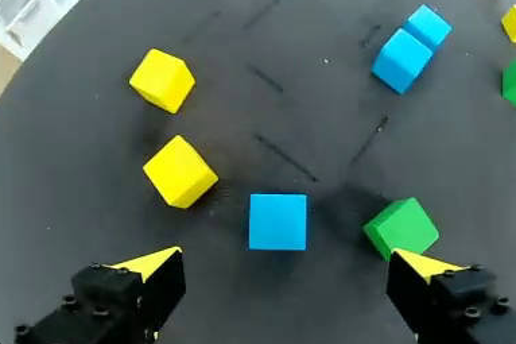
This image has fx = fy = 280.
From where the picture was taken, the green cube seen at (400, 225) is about 14.3 centimetres away.
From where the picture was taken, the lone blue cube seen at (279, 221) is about 14.6 centimetres away.
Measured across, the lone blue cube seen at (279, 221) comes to 3.1 centimetres.
